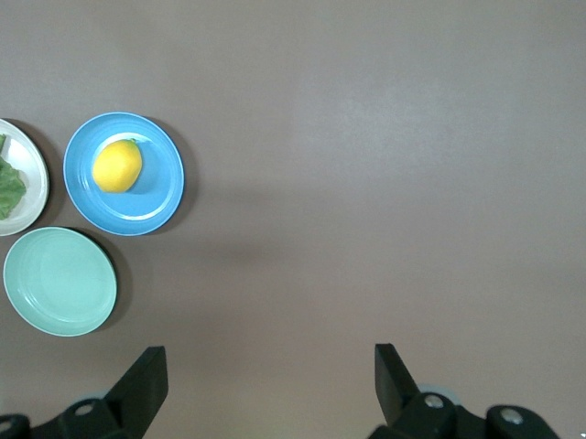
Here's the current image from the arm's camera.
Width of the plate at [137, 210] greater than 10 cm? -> yes
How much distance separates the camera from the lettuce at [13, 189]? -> 59.4 cm
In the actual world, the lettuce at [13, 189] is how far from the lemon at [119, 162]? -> 22.6 cm
